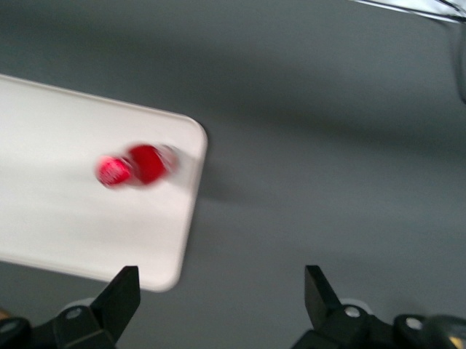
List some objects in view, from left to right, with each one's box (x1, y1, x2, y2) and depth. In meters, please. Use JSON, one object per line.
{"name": "white tray", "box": [0, 75, 207, 292], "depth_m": 0.416}
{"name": "red bottle", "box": [96, 144, 178, 187], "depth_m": 0.299}

